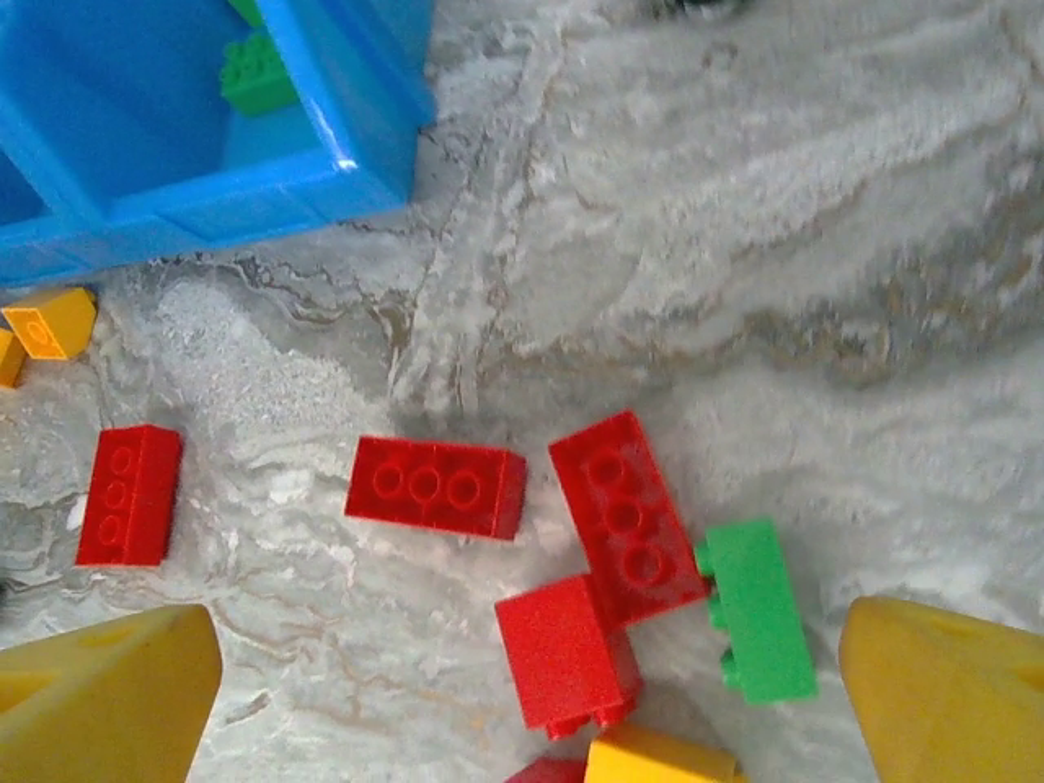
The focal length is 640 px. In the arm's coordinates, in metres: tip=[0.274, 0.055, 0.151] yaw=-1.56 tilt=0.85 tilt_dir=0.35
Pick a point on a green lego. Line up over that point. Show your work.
Green lego: pixel (752, 604)
Going straight down, the gripper lands at: (677, 625)
Error right in the picture ≈ 0.026 m
Error up in the picture ≈ 0.006 m
Picture right, in the arm's axes = (cos(yaw), sin(yaw)) = (cos(-1.56), sin(-1.56)) = (0.011, -1.000)
Picture up, in the arm's axes = (-sin(yaw), cos(yaw)) = (1.000, 0.011)
Move = error right * picture right + error up * picture up = 0.026 * (0.011, -1.000) + 0.006 * (1.000, 0.011) = (0.006, -0.026) m
New position = tip + move = (0.274, 0.055) + (0.006, -0.026) = (0.280, 0.029) m
Length of the move = sqrt(0.006^2 + (-0.026)^2) = 0.027 m
Lined up to begin with (within 0.02 m)? 0.027 >= 0.02, so no
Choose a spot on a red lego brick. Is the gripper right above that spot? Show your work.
Red lego brick: pixel (128, 514)
Going straight down, the gripper lands at: (677, 625)
Error right in the picture ≈ -0.238 m
Error up in the picture ≈ 0.052 m
Picture right, in the arm's axes = (cos(yaw), sin(yaw)) = (cos(-1.56), sin(-1.56)) = (0.011, -1.000)
Picture up, in the arm's axes = (-sin(yaw), cos(yaw)) = (1.000, 0.011)
Move = error right * picture right + error up * picture up = -0.238 * (0.011, -1.000) + 0.052 * (1.000, 0.011) = (0.049, 0.239) m
New position = tip + move = (0.274, 0.055) + (0.049, 0.239) = (0.323, 0.294) m
Length of the move = sqrt(0.049^2 + 0.239^2) = 0.244 m
Lined up (within 0.02 m)? 0.244 >= 0.02, so no
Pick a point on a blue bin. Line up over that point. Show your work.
Blue bin: pixel (128, 163)
Going straight down, the gripper lands at: (677, 625)
Error right in the picture ≈ -0.230 m
Error up in the picture ≈ 0.212 m
Picture right, in the arm's axes = (cos(yaw), sin(yaw)) = (cos(-1.56), sin(-1.56)) = (0.011, -1.000)
Picture up, in the arm's axes = (-sin(yaw), cos(yaw)) = (1.000, 0.011)
Move = error right * picture right + error up * picture up = -0.230 * (0.011, -1.000) + 0.212 * (1.000, 0.011) = (0.209, 0.232) m
New position = tip + move = (0.274, 0.055) + (0.209, 0.232) = (0.483, 0.287) m
Length of the move = sqrt(0.209^2 + 0.232^2) = 0.312 m
Lined up to begin with (within 0.02 m)? 0.312 >= 0.02, so no
